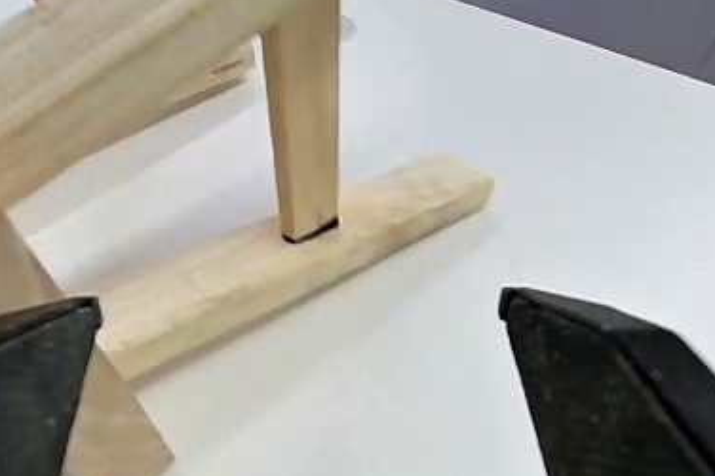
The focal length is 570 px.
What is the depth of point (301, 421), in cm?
19.4
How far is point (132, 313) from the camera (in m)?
0.203
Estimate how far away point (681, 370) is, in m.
0.065
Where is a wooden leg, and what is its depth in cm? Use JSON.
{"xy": [303, 44], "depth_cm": 17.5}
